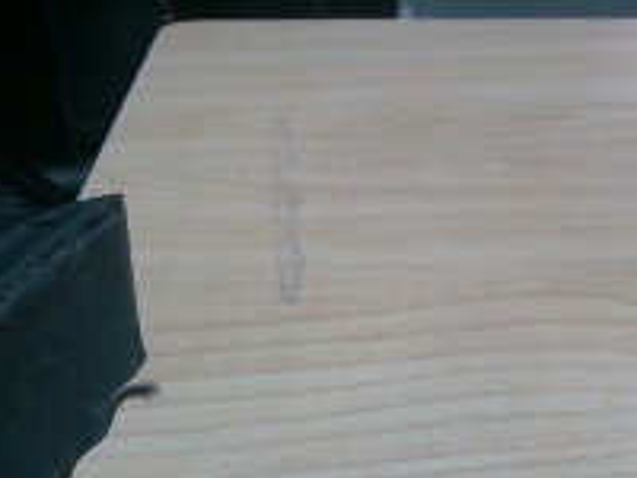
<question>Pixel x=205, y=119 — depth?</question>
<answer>0.354 m</answer>
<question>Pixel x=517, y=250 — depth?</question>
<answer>0.245 m</answer>
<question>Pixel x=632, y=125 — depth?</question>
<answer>0.338 m</answer>
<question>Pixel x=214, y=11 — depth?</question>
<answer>1.966 m</answer>
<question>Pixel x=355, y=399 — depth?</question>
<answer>0.187 m</answer>
